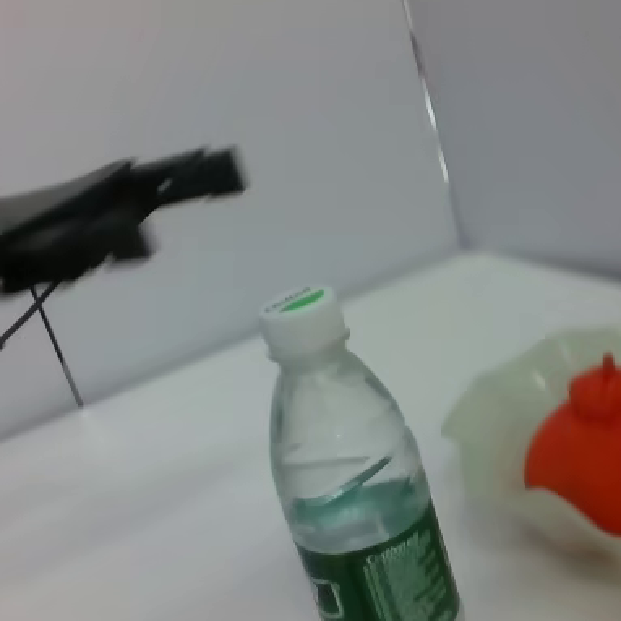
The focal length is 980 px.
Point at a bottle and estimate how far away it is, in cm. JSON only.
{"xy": [362, 526], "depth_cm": 37.6}
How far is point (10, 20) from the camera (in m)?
0.761
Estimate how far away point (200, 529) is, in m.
0.599
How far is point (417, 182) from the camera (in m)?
0.947
